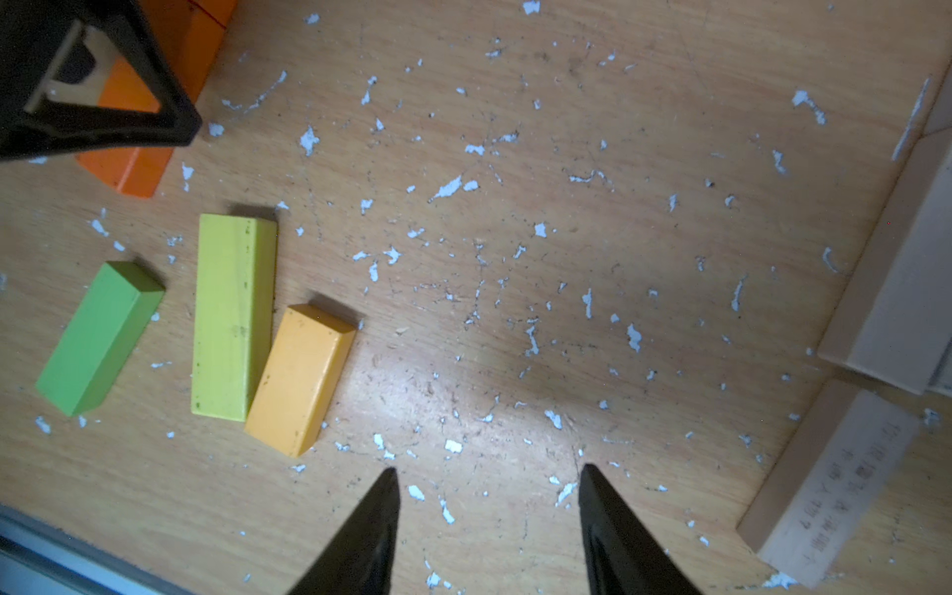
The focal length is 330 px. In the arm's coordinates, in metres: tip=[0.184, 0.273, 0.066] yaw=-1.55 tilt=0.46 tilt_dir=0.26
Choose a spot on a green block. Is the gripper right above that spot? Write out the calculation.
Green block: pixel (101, 336)
Where the gripper would land: (495, 409)
Offset right in the picture ≈ -0.195 m
Offset up in the picture ≈ 0.029 m
Picture right, in the arm's axes = (cos(yaw), sin(yaw)) = (cos(-1.55), sin(-1.55)) = (0.021, -1.000)
Picture up, in the arm's axes = (-sin(yaw), cos(yaw)) = (1.000, 0.021)
Move = offset right × picture right + offset up × picture up = -0.195 × (0.021, -1.000) + 0.029 × (1.000, 0.021) = (0.025, 0.196) m
New position = tip + move = (0.184, 0.273) + (0.025, 0.196) = (0.209, 0.469) m
Length of the move = √(0.025² + 0.196²) = 0.198 m
Lined up (within 0.02 m)? 0.198 ≥ 0.02, so no
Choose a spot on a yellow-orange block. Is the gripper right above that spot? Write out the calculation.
Yellow-orange block: pixel (301, 379)
Where the gripper would land: (495, 409)
Offset right in the picture ≈ -0.087 m
Offset up in the picture ≈ 0.014 m
Picture right, in the arm's axes = (cos(yaw), sin(yaw)) = (cos(-1.55), sin(-1.55)) = (0.021, -1.000)
Picture up, in the arm's axes = (-sin(yaw), cos(yaw)) = (1.000, 0.021)
Move = offset right × picture right + offset up × picture up = -0.087 × (0.021, -1.000) + 0.014 × (1.000, 0.021) = (0.012, 0.087) m
New position = tip + move = (0.184, 0.273) + (0.012, 0.087) = (0.196, 0.360) m
Length of the move = √(0.012² + 0.087²) = 0.088 m
Lined up (within 0.02 m)? 0.088 ≥ 0.02, so no
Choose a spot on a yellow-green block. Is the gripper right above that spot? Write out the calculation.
Yellow-green block: pixel (234, 316)
Where the gripper would land: (495, 409)
Offset right in the picture ≈ -0.120 m
Offset up in the picture ≈ 0.041 m
Picture right, in the arm's axes = (cos(yaw), sin(yaw)) = (cos(-1.55), sin(-1.55)) = (0.021, -1.000)
Picture up, in the arm's axes = (-sin(yaw), cos(yaw)) = (1.000, 0.021)
Move = offset right × picture right + offset up × picture up = -0.120 × (0.021, -1.000) + 0.041 × (1.000, 0.021) = (0.038, 0.121) m
New position = tip + move = (0.184, 0.273) + (0.038, 0.121) = (0.222, 0.394) m
Length of the move = √(0.038² + 0.121²) = 0.127 m
Lined up (within 0.02 m)? 0.127 ≥ 0.02, so no
